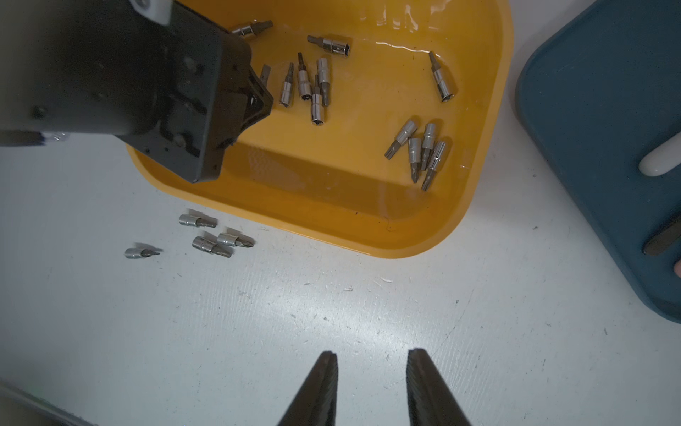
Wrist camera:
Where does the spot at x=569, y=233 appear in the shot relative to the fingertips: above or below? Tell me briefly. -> The spot at x=569, y=233 appears above the fingertips in the shot.
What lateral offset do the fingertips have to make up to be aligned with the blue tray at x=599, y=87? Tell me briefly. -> About 18.5 cm right.
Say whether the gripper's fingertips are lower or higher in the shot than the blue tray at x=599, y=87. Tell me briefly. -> In the shot, the gripper's fingertips appear lower than the blue tray at x=599, y=87.
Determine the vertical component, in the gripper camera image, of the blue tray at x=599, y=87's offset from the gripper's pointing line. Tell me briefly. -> Estimate: 9.1 cm up.
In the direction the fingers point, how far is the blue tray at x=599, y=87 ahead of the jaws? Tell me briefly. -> 14.3 cm ahead.
